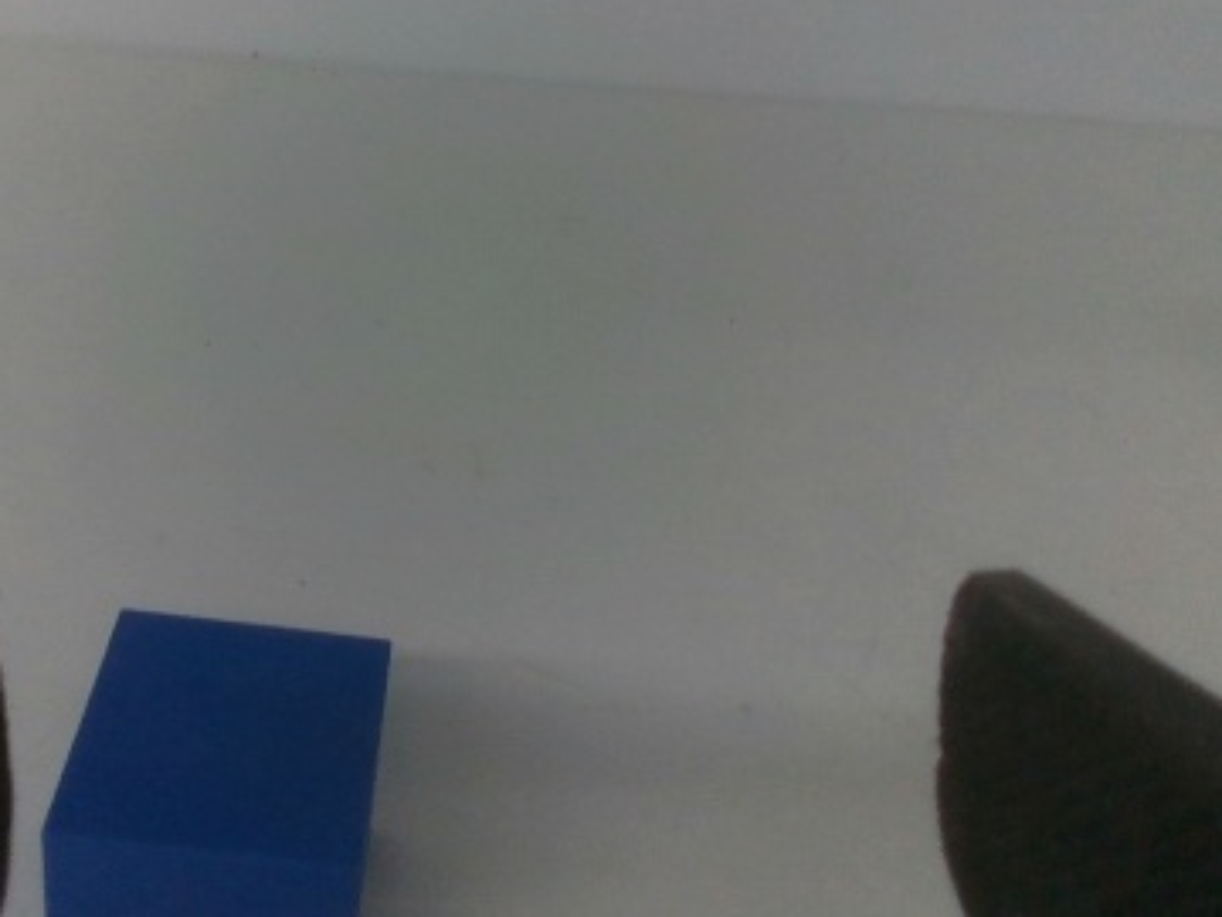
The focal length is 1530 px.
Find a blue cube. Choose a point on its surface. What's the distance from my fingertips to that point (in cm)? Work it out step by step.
Where the fingertips would meet: at (485, 682), depth ≈ 11.9 cm
Blue cube: at (222, 762), depth ≈ 25.6 cm
Ahead = object depth − fingertip depth = 25.6 − 11.9 = 13.7 cm
Right of the fingertips ≈ -4.0 cm
Down from the fingertips ≈ 4.6 cm
Straight-line distance = √(ahead² + right² + down²) = √(13.7² + (-4.0)² + 4.6²) = 15.0 cm
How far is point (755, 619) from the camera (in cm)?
36.9
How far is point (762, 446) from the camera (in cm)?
42.8
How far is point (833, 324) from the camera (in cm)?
48.4
